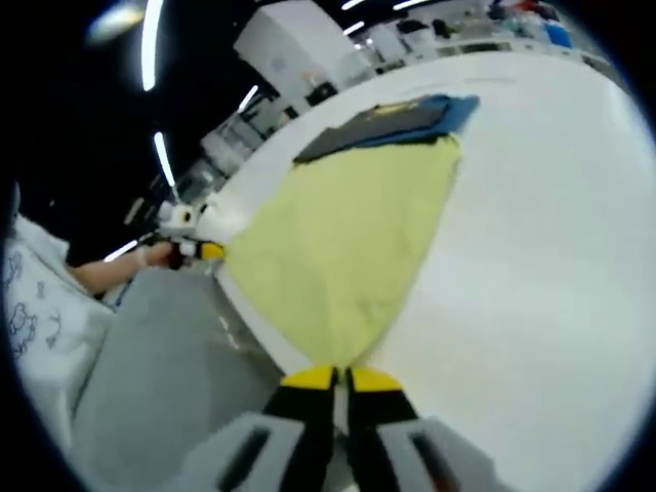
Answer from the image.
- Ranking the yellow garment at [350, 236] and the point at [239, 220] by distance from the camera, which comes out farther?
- the point at [239, 220]
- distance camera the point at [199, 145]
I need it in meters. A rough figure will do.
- 4.04m
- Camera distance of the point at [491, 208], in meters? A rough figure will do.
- 0.12m
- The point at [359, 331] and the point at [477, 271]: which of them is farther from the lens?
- the point at [359, 331]
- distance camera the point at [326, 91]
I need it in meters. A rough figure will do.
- 2.01m
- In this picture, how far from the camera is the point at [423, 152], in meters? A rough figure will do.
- 0.19m
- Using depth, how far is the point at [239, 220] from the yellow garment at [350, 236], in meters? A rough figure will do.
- 0.37m
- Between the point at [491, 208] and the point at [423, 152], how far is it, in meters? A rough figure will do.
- 0.11m
